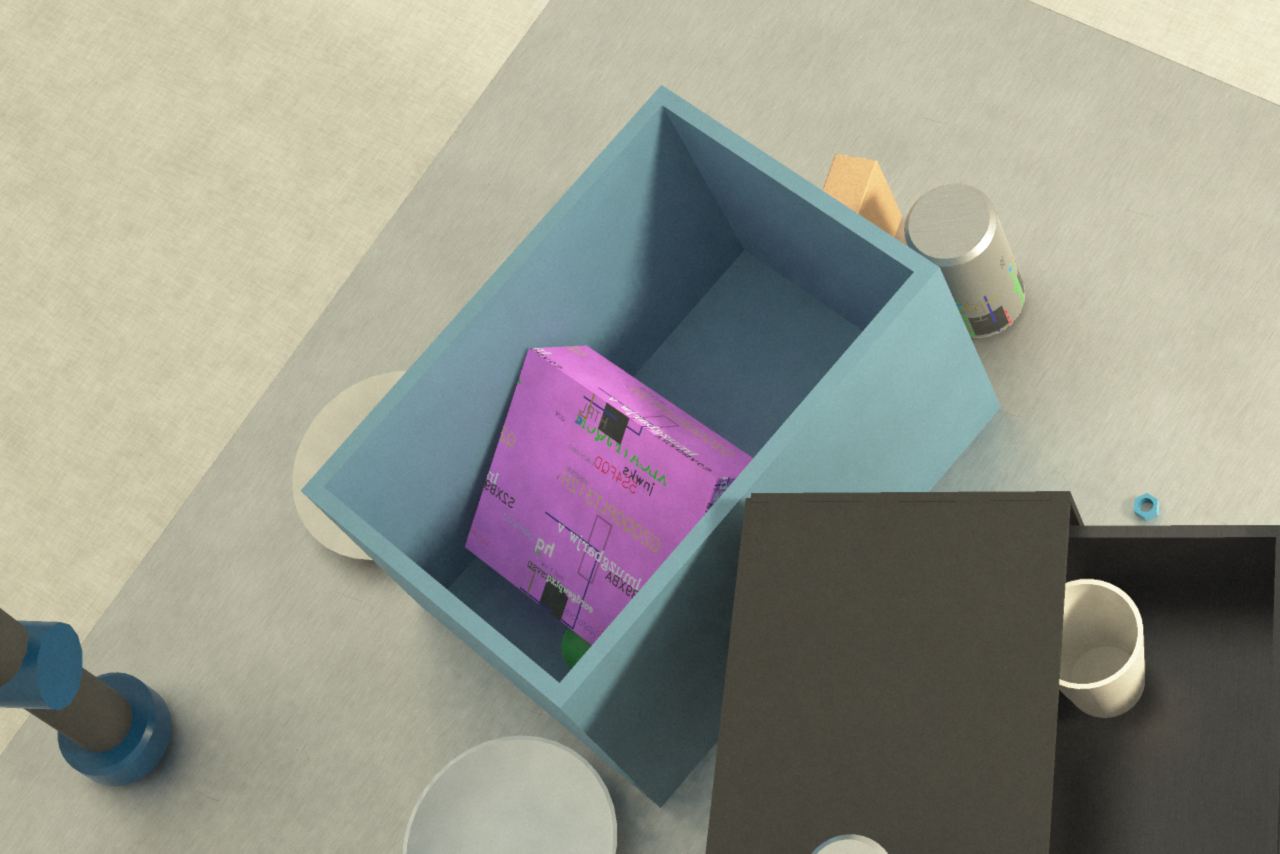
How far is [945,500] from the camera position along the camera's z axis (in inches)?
66.79

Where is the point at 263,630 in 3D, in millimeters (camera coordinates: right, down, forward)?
(-288, 156, 2082)

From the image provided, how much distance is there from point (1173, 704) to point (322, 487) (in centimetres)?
58.7

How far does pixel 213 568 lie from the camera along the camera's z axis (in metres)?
2.119

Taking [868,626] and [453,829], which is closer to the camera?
[868,626]

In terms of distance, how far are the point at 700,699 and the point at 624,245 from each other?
33.6 cm

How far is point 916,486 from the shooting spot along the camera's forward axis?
1942 millimetres

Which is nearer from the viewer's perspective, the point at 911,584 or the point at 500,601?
the point at 911,584

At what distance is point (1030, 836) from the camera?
1.592m

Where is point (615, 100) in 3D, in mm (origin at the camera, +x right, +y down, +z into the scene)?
(-20, -263, 2189)

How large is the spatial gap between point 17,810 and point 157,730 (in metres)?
0.136

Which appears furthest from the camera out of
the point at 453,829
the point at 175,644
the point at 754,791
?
the point at 175,644

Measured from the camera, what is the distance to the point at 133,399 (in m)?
3.064

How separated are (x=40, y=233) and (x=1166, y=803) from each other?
1.891 metres

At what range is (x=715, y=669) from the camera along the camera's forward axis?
6.124 ft

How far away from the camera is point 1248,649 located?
1714 millimetres

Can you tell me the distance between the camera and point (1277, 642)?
5.328 ft
